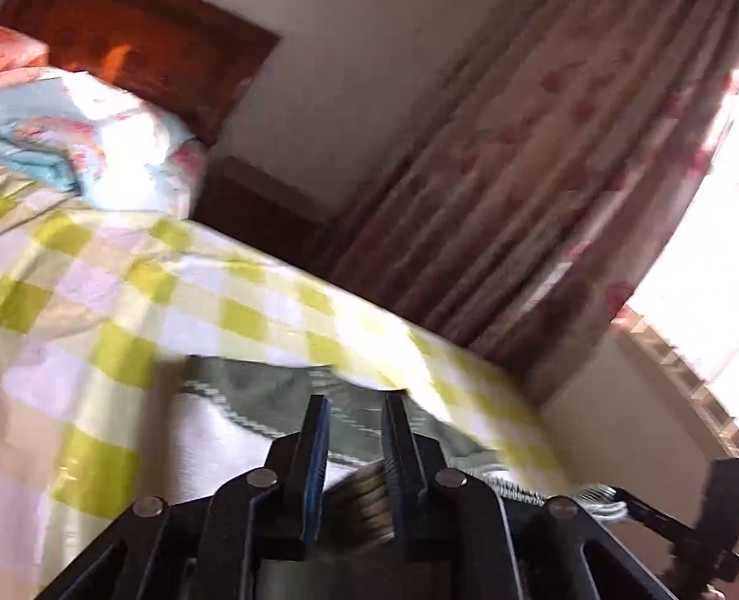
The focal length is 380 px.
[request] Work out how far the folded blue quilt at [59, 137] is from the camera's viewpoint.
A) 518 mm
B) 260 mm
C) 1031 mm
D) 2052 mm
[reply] A
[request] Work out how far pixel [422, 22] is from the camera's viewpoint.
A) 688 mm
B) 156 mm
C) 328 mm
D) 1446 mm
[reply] D
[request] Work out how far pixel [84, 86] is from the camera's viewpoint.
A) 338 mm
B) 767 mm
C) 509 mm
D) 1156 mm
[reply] B
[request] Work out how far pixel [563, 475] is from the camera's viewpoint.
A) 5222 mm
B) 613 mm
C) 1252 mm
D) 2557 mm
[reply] B
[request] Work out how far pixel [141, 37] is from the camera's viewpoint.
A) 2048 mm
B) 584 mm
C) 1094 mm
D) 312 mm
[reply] C
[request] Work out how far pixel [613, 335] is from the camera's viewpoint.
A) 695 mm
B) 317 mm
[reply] A
